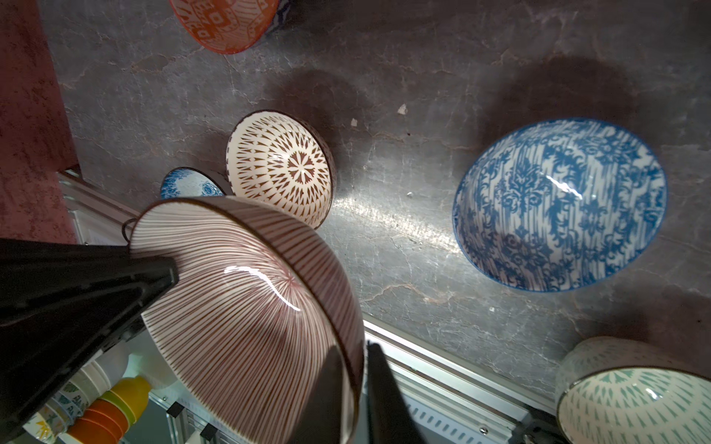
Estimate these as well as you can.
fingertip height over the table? About 18 centimetres.
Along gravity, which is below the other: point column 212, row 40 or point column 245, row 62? Point column 245, row 62.
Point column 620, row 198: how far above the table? About 4 centimetres.
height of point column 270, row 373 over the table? About 17 centimetres.
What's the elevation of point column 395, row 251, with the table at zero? About 0 centimetres.
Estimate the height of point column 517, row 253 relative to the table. About 3 centimetres.
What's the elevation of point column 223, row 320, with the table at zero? About 17 centimetres.
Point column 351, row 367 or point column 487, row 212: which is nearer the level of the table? Point column 487, row 212.
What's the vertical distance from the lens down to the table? About 25 centimetres.
